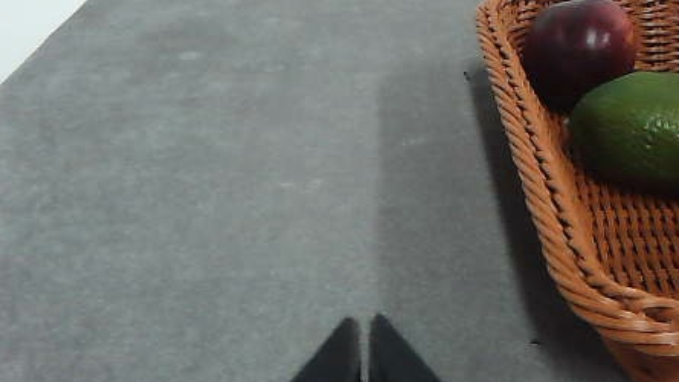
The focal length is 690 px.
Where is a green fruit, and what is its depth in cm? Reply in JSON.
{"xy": [667, 132], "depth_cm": 30.0}
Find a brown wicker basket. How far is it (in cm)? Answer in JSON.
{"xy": [633, 257], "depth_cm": 29.4}
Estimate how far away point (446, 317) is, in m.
0.285
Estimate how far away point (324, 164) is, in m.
0.390
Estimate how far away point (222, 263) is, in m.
0.322
